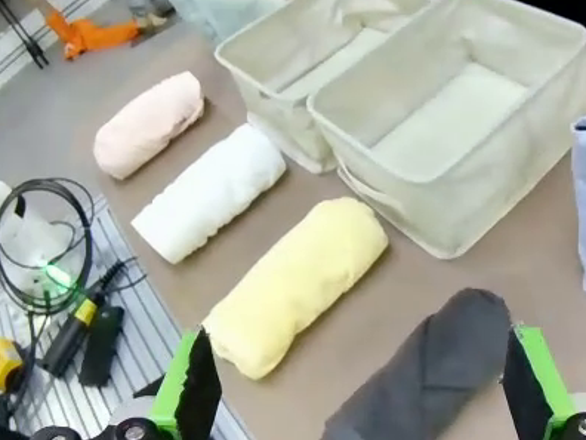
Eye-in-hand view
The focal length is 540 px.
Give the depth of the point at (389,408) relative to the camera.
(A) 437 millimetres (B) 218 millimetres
(A)
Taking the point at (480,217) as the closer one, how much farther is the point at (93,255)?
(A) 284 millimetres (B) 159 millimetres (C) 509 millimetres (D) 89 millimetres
(C)
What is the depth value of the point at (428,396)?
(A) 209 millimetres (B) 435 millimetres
(B)
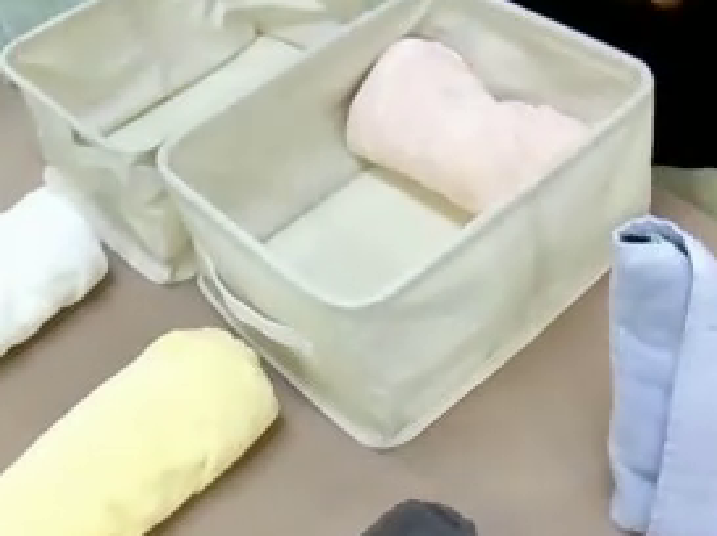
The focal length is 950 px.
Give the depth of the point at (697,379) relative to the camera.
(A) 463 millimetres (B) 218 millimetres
(A)
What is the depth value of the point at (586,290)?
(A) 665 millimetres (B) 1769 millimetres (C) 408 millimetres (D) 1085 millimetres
(A)
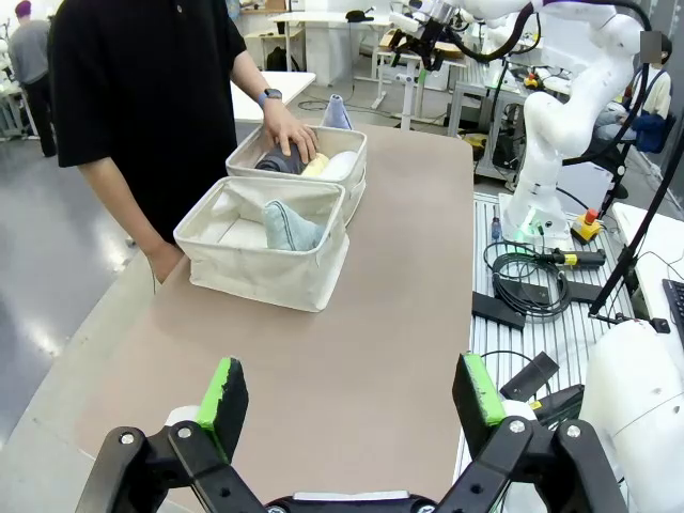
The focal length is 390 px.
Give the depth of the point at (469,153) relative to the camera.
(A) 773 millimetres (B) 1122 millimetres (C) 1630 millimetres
(B)
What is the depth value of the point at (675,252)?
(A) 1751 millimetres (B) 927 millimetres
(B)
